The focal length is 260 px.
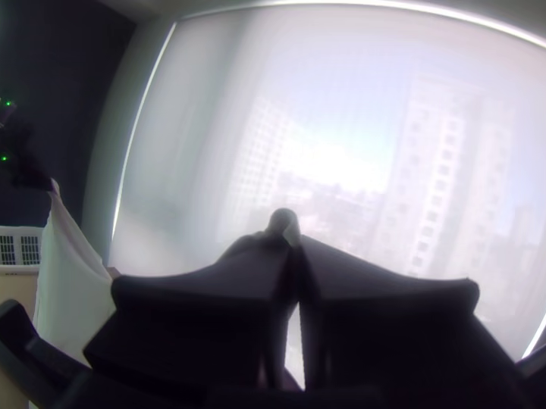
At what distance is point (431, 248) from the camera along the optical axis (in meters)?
0.609

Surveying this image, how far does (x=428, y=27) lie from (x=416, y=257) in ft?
2.350

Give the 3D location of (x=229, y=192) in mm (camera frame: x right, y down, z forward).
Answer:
(-153, -42, 905)

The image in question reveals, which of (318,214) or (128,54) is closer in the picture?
(318,214)

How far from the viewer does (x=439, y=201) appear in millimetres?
599

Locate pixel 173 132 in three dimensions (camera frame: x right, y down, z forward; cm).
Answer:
(-44.4, -30.2, 105.7)

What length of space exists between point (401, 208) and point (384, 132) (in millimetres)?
219

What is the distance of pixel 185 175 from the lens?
1007mm

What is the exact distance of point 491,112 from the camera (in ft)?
1.663

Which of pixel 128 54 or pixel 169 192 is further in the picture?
pixel 128 54

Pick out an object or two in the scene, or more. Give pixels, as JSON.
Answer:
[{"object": "white basket", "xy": [12, 270]}]

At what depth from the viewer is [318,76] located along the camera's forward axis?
2.475ft

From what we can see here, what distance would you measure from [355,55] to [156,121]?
93.2cm

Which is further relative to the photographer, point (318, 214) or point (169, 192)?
point (169, 192)

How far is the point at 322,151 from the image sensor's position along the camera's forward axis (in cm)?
75.3

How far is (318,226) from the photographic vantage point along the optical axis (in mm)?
760

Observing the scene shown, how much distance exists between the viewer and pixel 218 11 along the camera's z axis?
98.0cm

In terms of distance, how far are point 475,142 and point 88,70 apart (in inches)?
81.32
